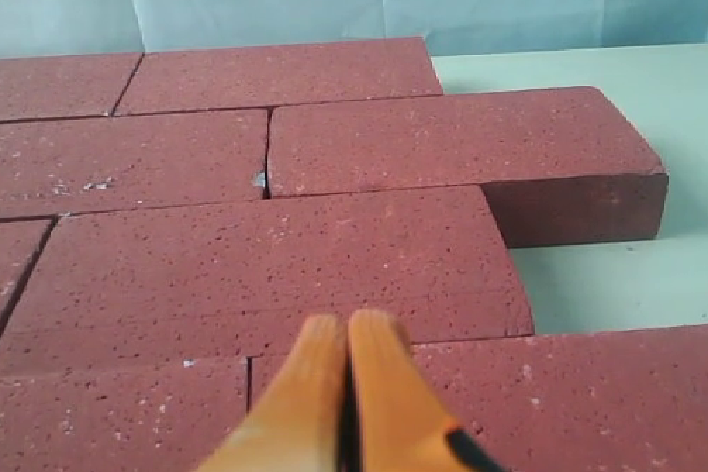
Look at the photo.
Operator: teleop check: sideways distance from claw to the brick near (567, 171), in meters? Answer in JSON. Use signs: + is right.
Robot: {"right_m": 0.129}
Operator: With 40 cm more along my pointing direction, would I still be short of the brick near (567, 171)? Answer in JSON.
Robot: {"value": false}
